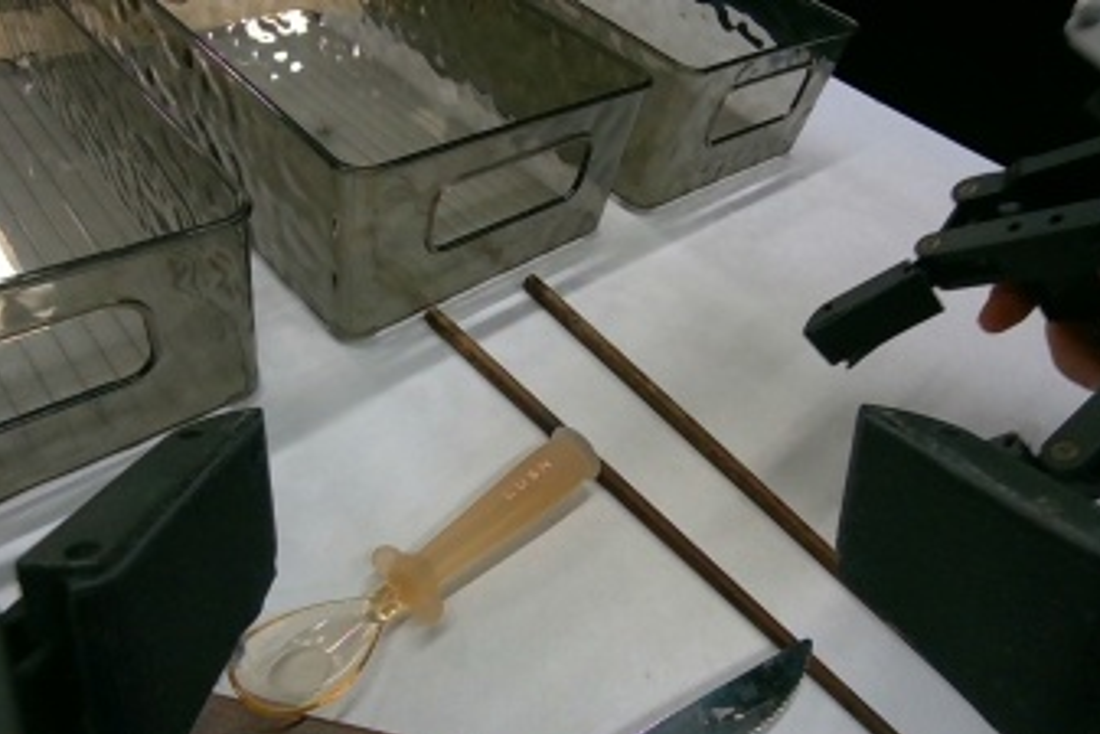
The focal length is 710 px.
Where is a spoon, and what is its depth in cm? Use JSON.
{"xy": [301, 654], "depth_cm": 19.2}
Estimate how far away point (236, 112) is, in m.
0.247
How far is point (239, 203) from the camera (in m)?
0.196
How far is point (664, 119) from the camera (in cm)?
32.4
